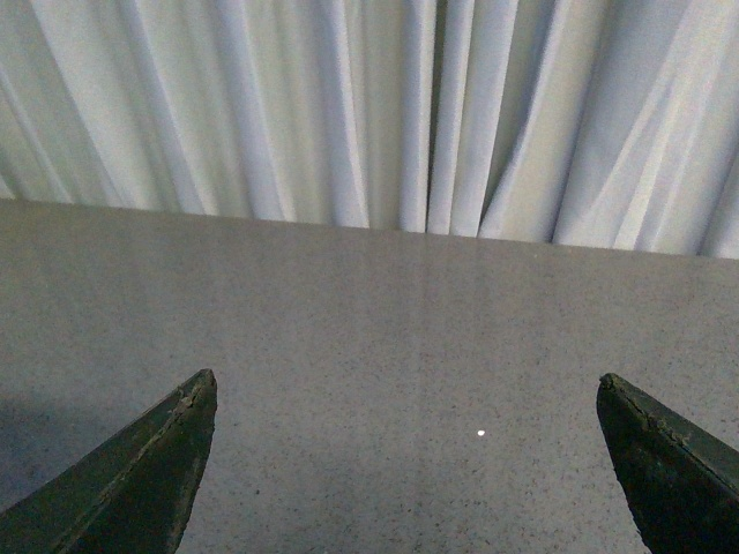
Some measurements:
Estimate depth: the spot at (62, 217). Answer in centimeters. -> Roughly 77.3 centimeters.
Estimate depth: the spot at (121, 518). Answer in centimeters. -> Roughly 6.7 centimeters.
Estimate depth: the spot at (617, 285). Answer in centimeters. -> Roughly 55.7 centimeters.
